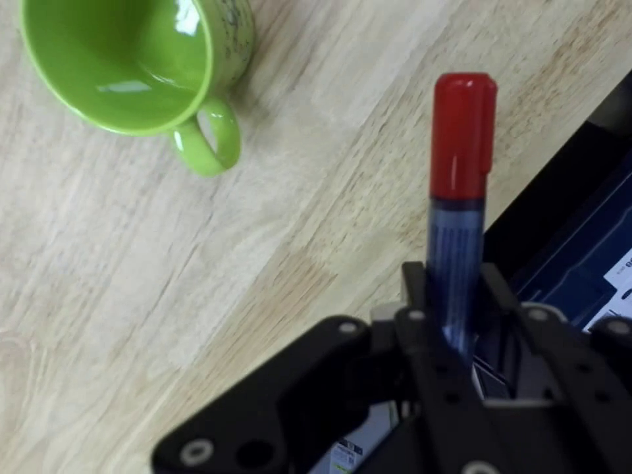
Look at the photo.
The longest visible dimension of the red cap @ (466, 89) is 1.5in.
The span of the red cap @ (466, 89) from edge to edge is 0.7in.
